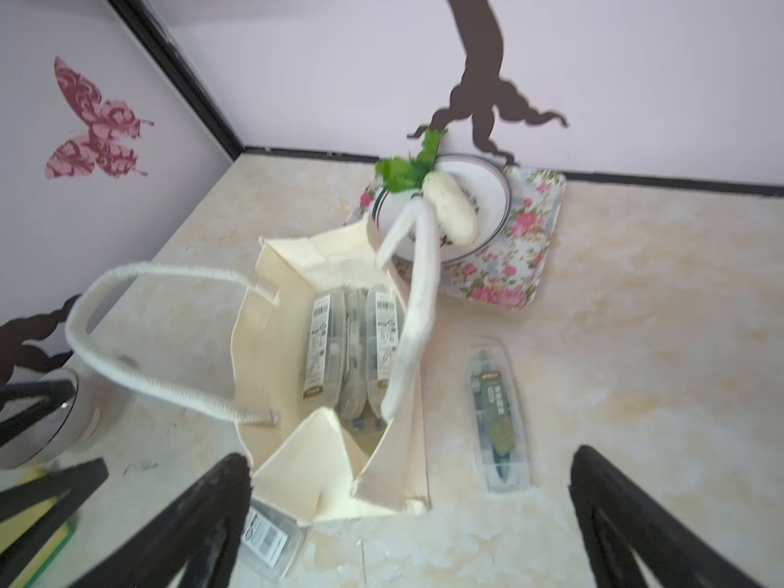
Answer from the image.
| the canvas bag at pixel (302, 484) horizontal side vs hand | Left. |
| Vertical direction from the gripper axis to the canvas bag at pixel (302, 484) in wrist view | Down. |
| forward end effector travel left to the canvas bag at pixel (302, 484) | 9.9 cm. |
